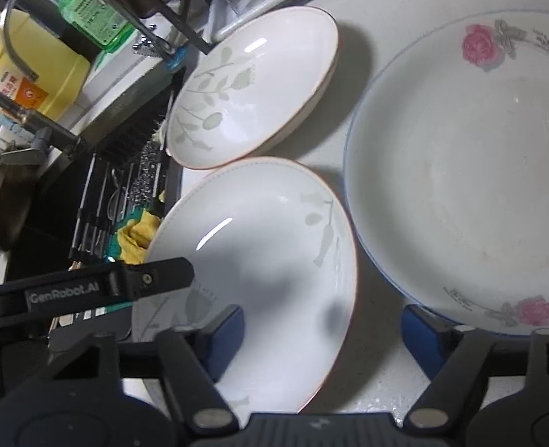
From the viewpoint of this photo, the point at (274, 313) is 237 mm away.
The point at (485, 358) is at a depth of 70 mm.
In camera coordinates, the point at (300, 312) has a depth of 225 mm.
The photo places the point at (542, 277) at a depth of 147 mm.
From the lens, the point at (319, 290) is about 221 mm away.
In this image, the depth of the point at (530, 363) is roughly 63 mm.
